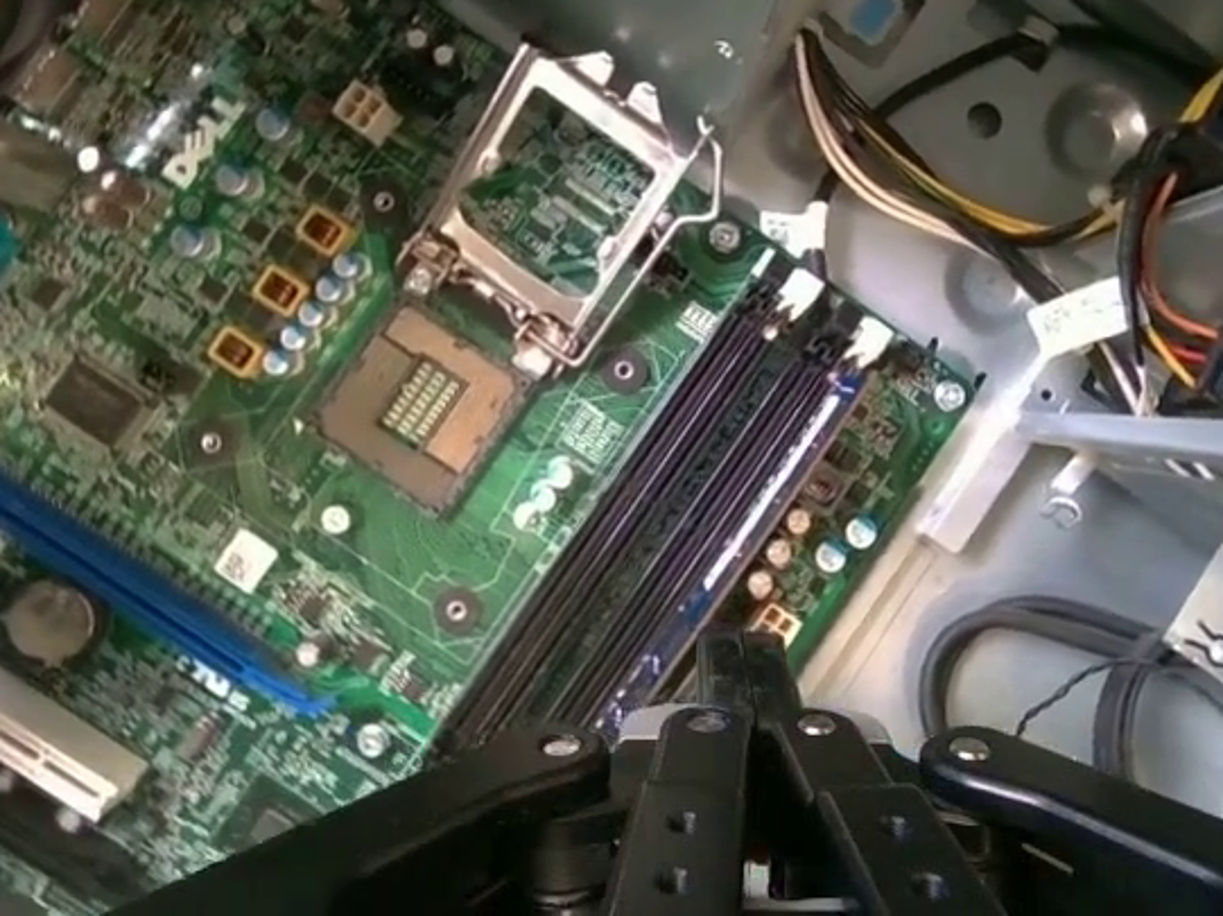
Input: If this photo were mirrored left-to-right, would the processor socket then appear to the left of the ram?
Output: No
Input: Making a two-panel strip of the processor socket and the ram arranged as they are in the photo, which panel goes on the right, the processor socket or the ram?
Output: The ram
